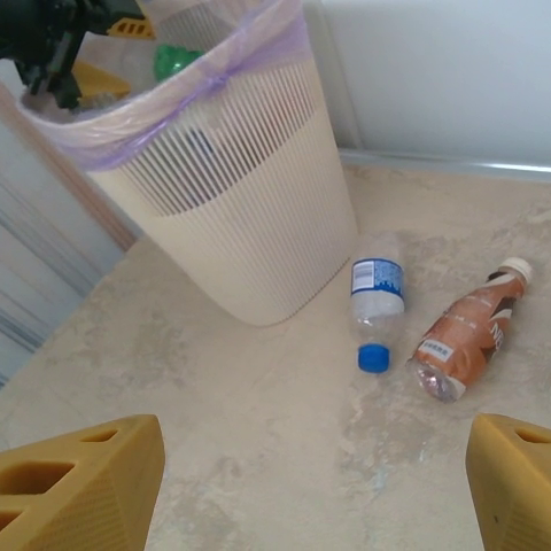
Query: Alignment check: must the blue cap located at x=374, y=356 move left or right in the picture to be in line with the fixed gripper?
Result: left
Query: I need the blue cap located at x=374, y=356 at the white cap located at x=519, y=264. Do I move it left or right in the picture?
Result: right
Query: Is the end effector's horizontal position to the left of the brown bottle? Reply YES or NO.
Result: YES
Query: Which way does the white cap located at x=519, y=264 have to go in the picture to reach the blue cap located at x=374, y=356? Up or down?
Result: down
